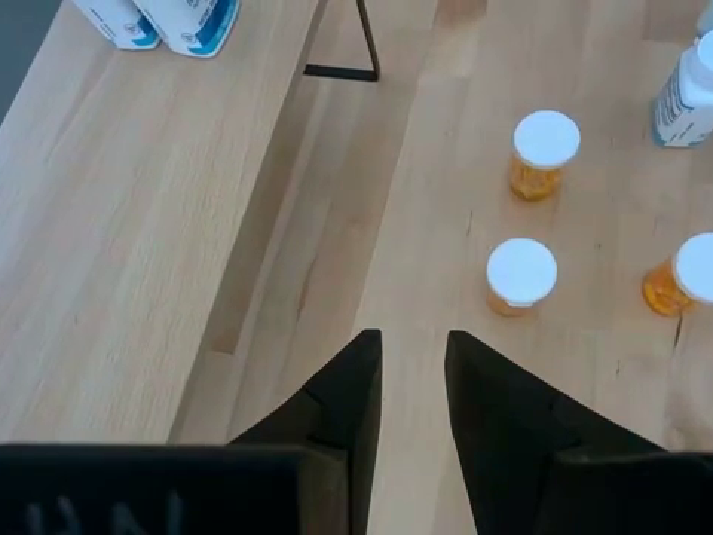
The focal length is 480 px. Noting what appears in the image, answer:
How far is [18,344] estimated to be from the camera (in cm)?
27.3

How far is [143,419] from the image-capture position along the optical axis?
0.244 m

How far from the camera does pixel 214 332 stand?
0.862 ft

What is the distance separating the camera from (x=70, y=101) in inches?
12.62

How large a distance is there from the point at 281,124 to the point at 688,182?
0.323 meters

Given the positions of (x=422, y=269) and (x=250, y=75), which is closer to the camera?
(x=250, y=75)

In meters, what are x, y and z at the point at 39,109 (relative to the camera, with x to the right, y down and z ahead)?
(-0.210, -0.105, 0.323)

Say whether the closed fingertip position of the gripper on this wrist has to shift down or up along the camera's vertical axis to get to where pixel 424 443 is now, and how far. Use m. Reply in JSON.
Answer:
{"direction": "down", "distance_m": 0.111}

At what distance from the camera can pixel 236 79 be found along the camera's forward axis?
11.92 inches

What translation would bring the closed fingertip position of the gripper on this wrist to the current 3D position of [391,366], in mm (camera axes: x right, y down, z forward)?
(14, 58, 270)

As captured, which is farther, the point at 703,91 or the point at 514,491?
the point at 703,91

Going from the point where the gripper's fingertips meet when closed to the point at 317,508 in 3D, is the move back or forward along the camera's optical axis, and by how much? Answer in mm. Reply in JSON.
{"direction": "back", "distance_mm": 68}

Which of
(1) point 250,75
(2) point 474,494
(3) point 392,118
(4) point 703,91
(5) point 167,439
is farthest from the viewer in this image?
(3) point 392,118

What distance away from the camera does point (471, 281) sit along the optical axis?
0.386 m

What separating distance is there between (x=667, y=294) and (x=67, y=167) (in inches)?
16.27

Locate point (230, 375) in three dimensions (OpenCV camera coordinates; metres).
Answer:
(-0.104, 0.089, 0.401)

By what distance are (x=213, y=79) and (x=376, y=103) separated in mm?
189

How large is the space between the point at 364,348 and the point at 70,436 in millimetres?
227

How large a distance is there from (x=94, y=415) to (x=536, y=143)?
12.81 inches

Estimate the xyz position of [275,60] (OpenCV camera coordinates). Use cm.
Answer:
(-5.0, -12.9, 30.2)

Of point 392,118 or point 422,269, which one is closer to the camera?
point 422,269

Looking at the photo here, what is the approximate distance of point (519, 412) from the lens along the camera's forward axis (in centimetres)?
6.7

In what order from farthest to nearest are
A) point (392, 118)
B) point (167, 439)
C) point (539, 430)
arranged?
point (392, 118) > point (167, 439) > point (539, 430)

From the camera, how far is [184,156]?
29.2 centimetres

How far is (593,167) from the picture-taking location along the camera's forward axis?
39.5cm

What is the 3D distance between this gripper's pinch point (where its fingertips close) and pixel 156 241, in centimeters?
21.4

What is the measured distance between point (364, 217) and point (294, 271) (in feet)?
0.251
